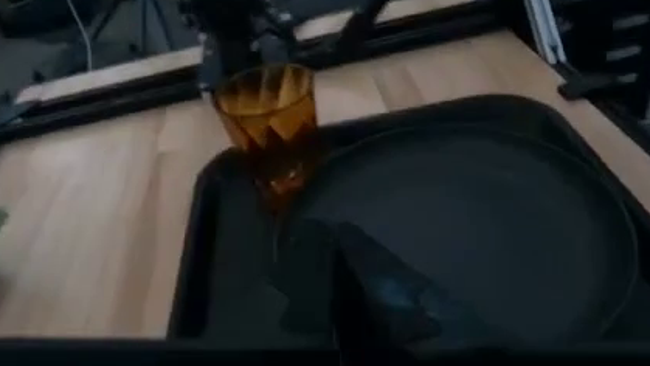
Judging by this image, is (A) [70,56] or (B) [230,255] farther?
(A) [70,56]

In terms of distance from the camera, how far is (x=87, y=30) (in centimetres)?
290.0

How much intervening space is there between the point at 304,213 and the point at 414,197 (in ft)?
0.32

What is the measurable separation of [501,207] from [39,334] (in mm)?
399

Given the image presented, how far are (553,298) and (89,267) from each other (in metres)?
0.39

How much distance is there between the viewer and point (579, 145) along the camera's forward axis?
42.7cm

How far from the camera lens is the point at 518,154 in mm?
439

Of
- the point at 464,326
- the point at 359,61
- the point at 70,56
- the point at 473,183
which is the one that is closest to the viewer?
the point at 464,326

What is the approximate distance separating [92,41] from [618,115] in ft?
10.47

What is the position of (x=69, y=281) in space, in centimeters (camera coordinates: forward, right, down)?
(45.5, -23.8, 9.2)

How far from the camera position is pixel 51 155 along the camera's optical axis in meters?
0.64

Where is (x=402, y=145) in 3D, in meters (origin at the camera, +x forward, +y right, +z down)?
(0.482, 0.073, -0.036)

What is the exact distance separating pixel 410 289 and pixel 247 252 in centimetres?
37.8

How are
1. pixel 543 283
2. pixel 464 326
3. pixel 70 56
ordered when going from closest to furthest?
1. pixel 464 326
2. pixel 543 283
3. pixel 70 56

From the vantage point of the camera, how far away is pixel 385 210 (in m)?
0.45

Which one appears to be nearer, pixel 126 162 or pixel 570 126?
pixel 570 126

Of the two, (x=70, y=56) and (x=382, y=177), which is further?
(x=70, y=56)

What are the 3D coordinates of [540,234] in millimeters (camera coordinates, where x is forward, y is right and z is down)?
(393, 163, 39)

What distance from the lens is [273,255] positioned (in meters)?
0.43

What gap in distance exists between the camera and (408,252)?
0.41 m

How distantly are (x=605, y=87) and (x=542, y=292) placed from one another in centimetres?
27.6

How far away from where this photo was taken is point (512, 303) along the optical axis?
35.7cm

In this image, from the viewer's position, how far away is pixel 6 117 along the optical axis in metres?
0.72
